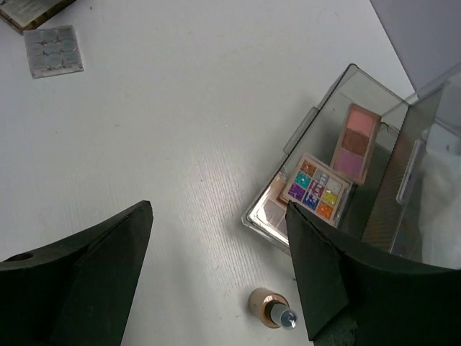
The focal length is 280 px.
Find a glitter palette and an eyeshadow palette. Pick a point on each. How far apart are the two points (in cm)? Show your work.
Glitter palette: at (53, 53), depth ≈ 39.4 cm
Eyeshadow palette: at (356, 142), depth ≈ 36.8 cm
Difference in the image plane ≈ 43.4 cm
Depth difference = 39.4 − 36.8 = 2.6 cm
Straight-line distance = √(difference in the image plane² + depth difference²) = √(43.4² + 2.6²) = 43.5 cm
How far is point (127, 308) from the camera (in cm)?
11.7
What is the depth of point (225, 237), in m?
0.373
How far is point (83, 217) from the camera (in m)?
0.350
